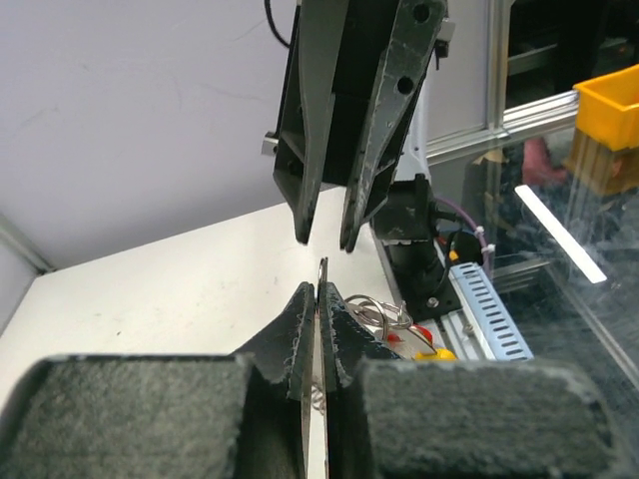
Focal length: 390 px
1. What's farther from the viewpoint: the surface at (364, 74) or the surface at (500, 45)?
Probably the surface at (500, 45).
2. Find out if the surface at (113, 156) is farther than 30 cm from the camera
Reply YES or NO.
YES
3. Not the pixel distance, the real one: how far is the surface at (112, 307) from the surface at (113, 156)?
27.9 cm
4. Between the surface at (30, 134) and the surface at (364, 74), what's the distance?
Approximately 72.9 cm.
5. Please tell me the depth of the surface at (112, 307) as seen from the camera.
Maybe 68.5 cm.
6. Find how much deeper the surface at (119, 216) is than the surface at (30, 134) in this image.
The gap is 13.5 cm.
